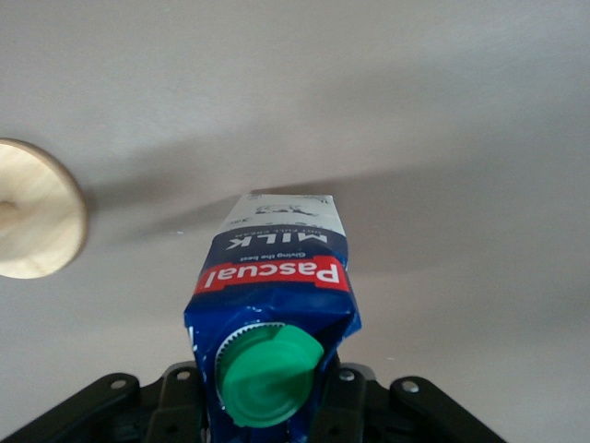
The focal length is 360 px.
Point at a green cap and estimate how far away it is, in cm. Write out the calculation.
Location: (265, 368)
Opposite edges: (270, 327), (270, 425)
Apparent size = 425 - 327 = 98 px
Physical size: about 3.0 cm
Depth = focal length * physical size / apparent size = 360 * 3.0 / 98 = 11.0 cm
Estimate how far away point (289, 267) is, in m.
0.136
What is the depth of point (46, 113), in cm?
28.9
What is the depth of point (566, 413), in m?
0.379
